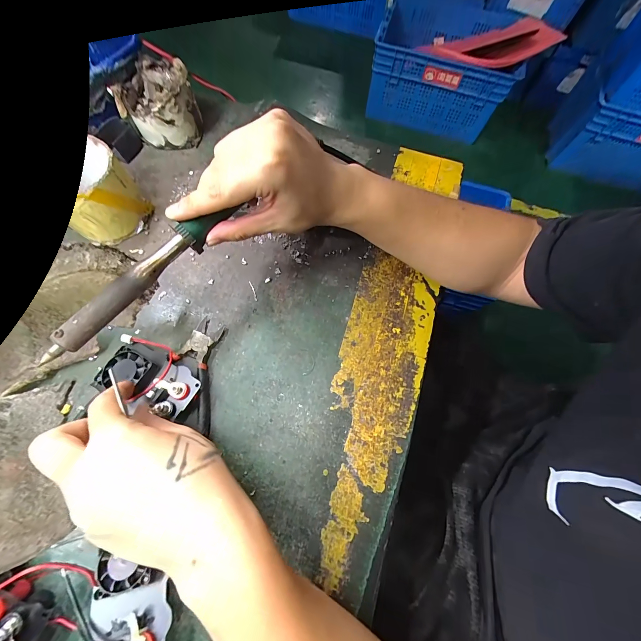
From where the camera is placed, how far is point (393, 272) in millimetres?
348

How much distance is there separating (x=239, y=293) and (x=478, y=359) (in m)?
0.36

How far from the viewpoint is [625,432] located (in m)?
0.25

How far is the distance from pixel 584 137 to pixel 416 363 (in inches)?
60.82

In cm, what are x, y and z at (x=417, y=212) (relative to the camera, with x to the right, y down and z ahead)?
(8.7, -9.7, 27.0)

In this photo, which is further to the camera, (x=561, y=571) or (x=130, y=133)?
(x=130, y=133)

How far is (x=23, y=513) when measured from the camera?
207 mm

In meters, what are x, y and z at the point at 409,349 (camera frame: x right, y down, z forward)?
(0.095, 0.031, 0.318)

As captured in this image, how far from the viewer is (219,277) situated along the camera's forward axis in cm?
33.8

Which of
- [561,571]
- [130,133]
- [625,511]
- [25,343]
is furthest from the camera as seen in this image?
[130,133]

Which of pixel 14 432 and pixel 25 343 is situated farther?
pixel 25 343

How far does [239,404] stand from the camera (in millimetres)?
293

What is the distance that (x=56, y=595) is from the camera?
0.776ft

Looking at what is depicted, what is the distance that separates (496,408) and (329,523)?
0.951 ft

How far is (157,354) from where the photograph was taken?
0.966ft

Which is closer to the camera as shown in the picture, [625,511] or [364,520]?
[625,511]

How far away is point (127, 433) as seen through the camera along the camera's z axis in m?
0.18

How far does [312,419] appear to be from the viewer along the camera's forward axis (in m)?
0.29

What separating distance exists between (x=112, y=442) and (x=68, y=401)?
15.4cm

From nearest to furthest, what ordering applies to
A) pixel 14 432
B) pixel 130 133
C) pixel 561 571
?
pixel 561 571, pixel 14 432, pixel 130 133

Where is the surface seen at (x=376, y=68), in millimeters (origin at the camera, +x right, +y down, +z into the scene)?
(223, -1008, 1199)

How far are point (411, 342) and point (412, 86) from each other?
139.5cm

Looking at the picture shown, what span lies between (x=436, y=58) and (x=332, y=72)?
48.1 centimetres
